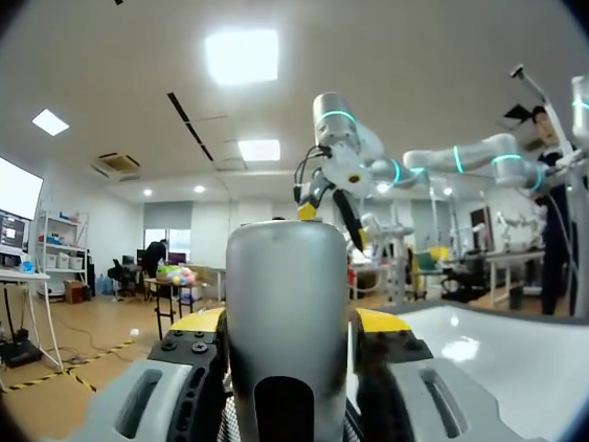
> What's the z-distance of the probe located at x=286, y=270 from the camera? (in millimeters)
75 millimeters
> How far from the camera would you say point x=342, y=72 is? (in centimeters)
177.7 centimeters
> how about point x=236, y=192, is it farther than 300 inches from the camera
no
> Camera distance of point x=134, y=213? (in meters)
4.671 meters
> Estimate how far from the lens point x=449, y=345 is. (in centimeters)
29.9 centimeters
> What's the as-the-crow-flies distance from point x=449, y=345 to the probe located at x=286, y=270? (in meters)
0.436 meters
